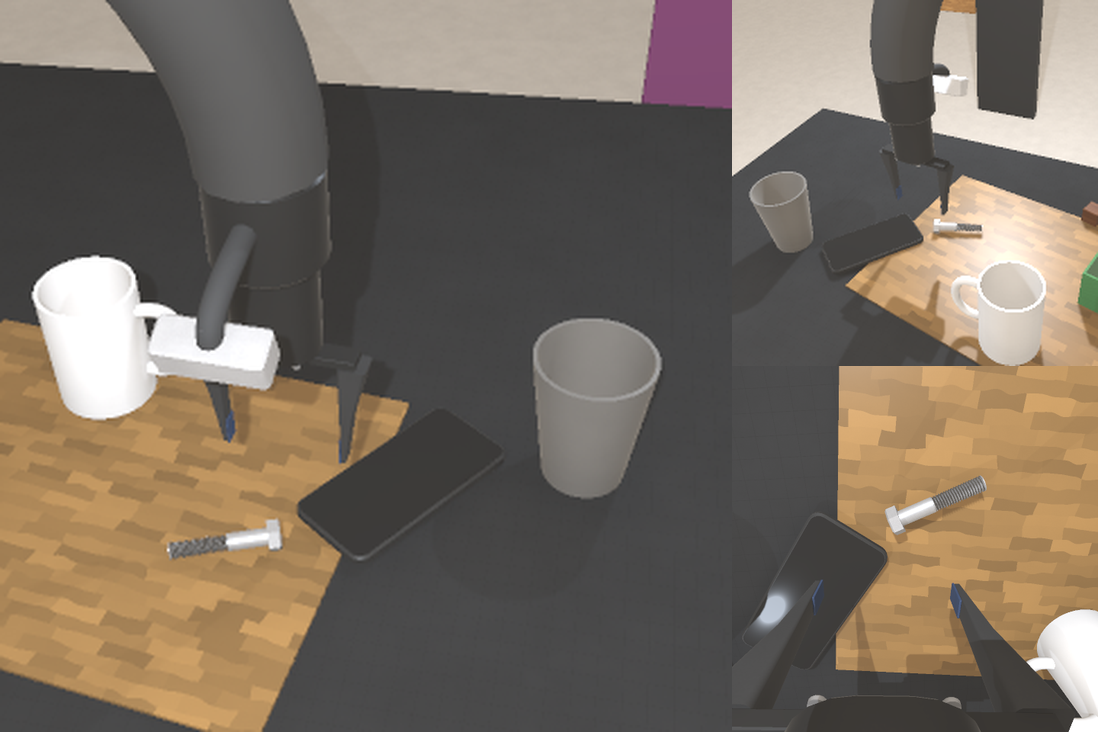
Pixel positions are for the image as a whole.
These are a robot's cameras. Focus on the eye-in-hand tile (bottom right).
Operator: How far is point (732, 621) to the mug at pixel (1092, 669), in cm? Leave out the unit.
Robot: 29.4
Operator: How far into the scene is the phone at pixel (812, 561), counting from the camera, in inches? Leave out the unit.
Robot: 8.0
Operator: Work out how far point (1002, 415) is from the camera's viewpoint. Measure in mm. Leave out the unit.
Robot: 189
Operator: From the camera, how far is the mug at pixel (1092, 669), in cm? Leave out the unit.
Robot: 20.6
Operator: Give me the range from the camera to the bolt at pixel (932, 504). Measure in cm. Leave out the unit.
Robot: 19.1
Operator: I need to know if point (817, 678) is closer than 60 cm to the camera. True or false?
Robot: true
